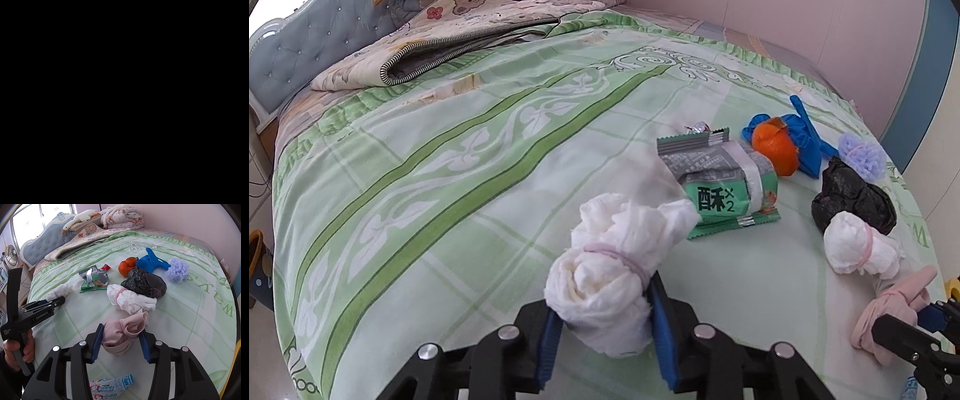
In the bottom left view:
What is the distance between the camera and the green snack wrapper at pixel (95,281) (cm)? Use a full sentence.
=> Seen from the camera, the green snack wrapper at pixel (95,281) lies at a depth of 19.8 cm.
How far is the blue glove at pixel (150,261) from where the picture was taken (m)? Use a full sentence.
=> The distance from the camera to the blue glove at pixel (150,261) is 0.225 m.
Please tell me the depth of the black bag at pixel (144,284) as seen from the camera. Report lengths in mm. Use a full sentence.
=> In camera coordinates, the black bag at pixel (144,284) has a depth of 137 mm.
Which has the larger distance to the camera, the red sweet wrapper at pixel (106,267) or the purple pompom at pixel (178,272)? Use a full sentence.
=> Of the red sweet wrapper at pixel (106,267) and the purple pompom at pixel (178,272), the more distant from the viewpoint is the red sweet wrapper.
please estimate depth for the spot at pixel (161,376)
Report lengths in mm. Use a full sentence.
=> From where the picture was taken, the spot at pixel (161,376) is about 41 mm away.
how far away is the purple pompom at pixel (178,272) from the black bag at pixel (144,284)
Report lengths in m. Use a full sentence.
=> As the crow flies, the black bag at pixel (144,284) to the purple pompom at pixel (178,272) is 0.109 m.
